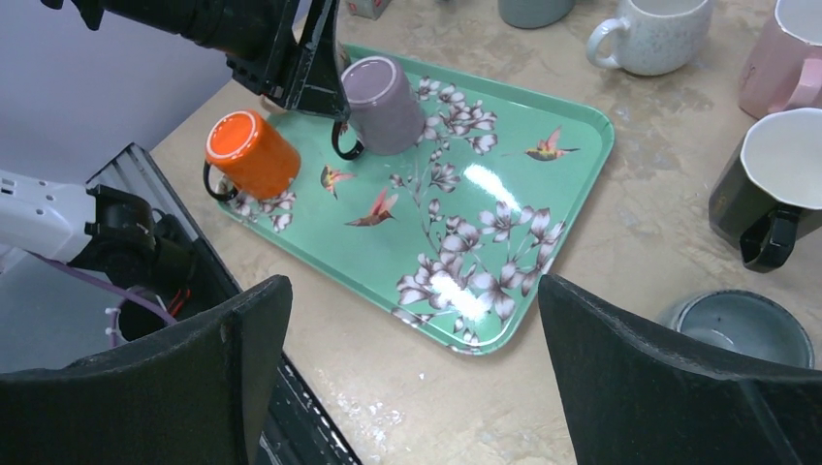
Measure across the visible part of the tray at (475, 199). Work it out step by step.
Physical size ≈ 30.6 cm
Edges: (354, 290), (476, 78)
Size in the image = √((476 − 354)² + (290 − 78)²) = 245 px
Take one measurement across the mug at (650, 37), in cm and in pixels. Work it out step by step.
Physical size ≈ 11.7 cm
Edges: (589, 37), (705, 37)
Size in the image = 705 − 589 = 116 px
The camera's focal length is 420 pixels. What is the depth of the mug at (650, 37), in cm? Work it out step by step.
Depth = focal length × physical size ÷ size in the image = 420 × 11.7 ÷ 116 = 42.4 cm
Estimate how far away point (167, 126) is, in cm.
70.6
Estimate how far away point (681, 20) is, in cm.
40.6
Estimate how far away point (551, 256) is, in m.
0.415
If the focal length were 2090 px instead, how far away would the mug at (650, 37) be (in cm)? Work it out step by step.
Depth = focal length × physical size ÷ size in the image = 2090 × 11.7 ÷ 116 = 210.8 cm
